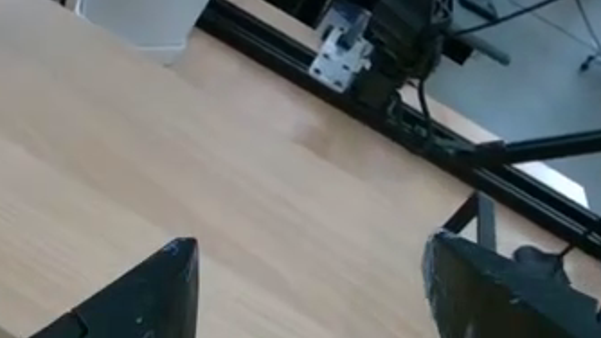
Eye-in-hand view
From the viewpoint of this photo, the surface at (x=522, y=328) is 0.078 m away.
Checking the surface at (x=69, y=24) against the surface at (x=466, y=155), the one with less depth is the surface at (x=69, y=24).
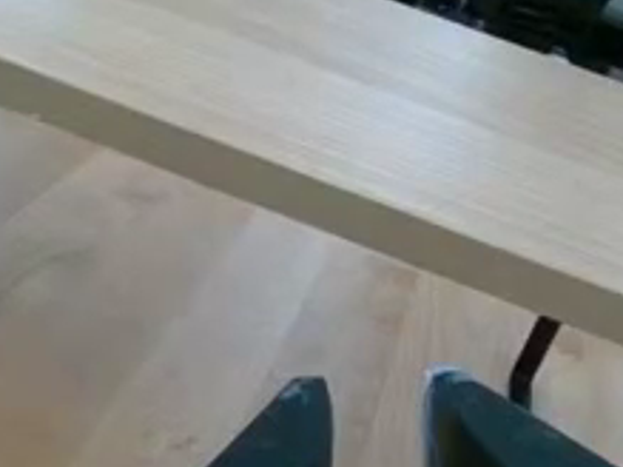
From the viewpoint of this photo, the surface at (x=106, y=189) is 0.472 m away.
Checking the surface at (x=4, y=149) against the surface at (x=439, y=400), the one with less depth is the surface at (x=439, y=400).
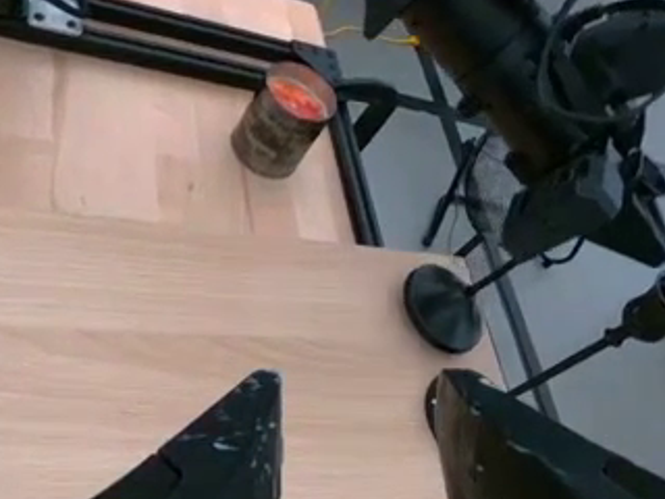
From the viewpoint of this photo, the surface at (x=46, y=188) is 0.563 m away.
Checking the surface at (x=628, y=285) against the surface at (x=244, y=88), the one with less depth is the surface at (x=244, y=88).
